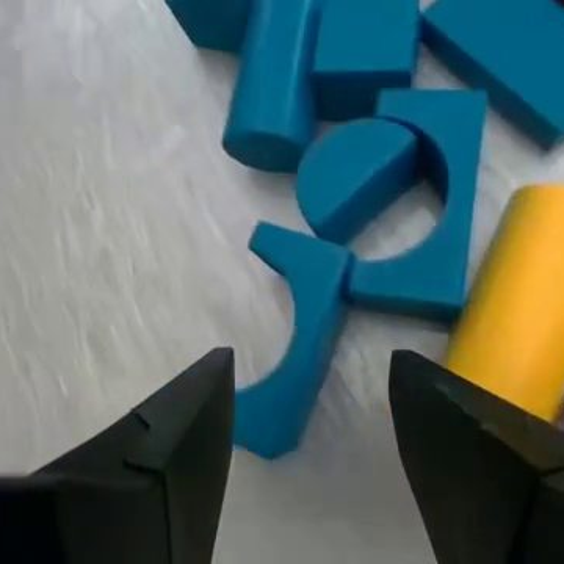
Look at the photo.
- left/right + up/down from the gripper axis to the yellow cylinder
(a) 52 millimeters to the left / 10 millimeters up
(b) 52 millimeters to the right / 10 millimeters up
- b
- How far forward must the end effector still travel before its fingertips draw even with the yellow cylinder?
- 15 millimeters
